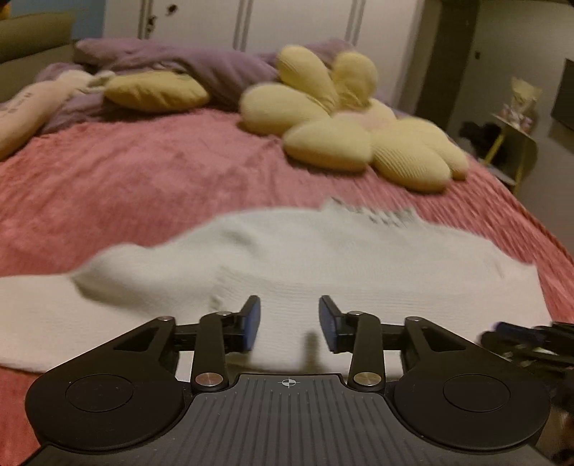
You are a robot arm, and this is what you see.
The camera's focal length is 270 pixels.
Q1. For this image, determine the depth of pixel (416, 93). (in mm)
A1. It's 2992 mm away.

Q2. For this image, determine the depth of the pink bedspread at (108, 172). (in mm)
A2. It's 319 mm away.

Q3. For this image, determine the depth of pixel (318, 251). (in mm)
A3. It's 248 mm away.

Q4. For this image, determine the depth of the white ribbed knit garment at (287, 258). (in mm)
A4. It's 233 mm away.

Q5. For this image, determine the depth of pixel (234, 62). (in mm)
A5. It's 549 mm away.

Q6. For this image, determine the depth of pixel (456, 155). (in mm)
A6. It's 470 mm away.

